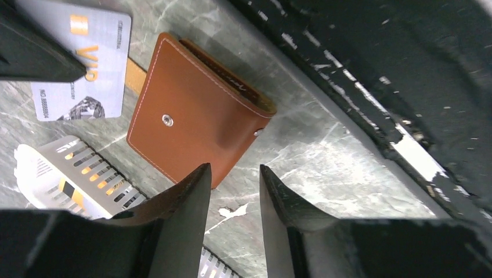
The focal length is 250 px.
For 'the gripper does not have the grey-white card at (x=89, y=29) on its ___ side' to be accurate in the camera view, which word goes in the blank, left or right? Return JSON.
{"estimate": "right"}
To grab the grey-white card at (x=89, y=29) from the side while staying clear of the wallet at (x=202, y=115), approach from its left or right side, camera's view? Return JSON.
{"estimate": "left"}
Which is nearer to bumping into the bottom border of the picture: the wallet at (x=202, y=115) or the grey-white card at (x=89, y=29)? Return JSON.
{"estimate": "the wallet"}
If a banner gradually covered the image from the bottom up, which of the grey-white card at (x=89, y=29) or the wallet at (x=202, y=115) would be hidden first? Return JSON.
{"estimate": "the wallet"}
